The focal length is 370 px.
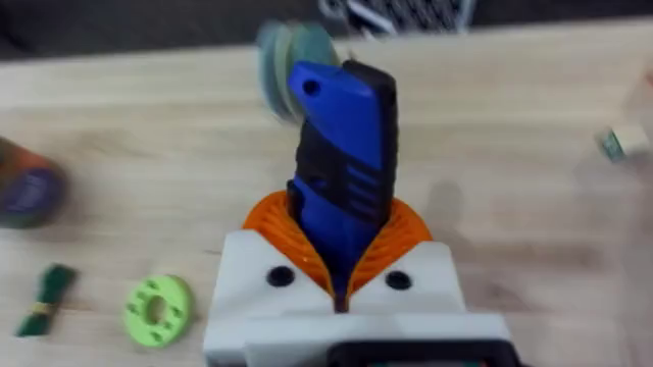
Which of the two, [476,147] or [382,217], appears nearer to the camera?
[382,217]

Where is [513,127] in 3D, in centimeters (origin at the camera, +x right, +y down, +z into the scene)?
(24.0, -6.6, 49.1)

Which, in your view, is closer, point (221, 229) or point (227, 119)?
point (221, 229)

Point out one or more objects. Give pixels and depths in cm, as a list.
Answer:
- screwdriver (342, 164): 16.3 cm

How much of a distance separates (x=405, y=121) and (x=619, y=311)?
33.1cm

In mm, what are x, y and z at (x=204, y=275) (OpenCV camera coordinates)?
(-174, 135, 513)

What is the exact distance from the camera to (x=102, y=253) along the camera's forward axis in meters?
0.55

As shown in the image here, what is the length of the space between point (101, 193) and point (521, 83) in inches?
25.21

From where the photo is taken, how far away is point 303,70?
157 mm

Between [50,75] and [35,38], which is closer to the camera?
[50,75]

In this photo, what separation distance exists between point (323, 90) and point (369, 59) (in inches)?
16.87

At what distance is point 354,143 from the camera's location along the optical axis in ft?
0.52

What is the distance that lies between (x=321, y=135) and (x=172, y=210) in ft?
1.50

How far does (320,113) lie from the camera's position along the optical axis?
158mm

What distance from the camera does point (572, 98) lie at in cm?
48.8

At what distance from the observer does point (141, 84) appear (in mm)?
622

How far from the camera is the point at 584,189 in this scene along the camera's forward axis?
0.46 m

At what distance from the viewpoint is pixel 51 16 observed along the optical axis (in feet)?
7.95
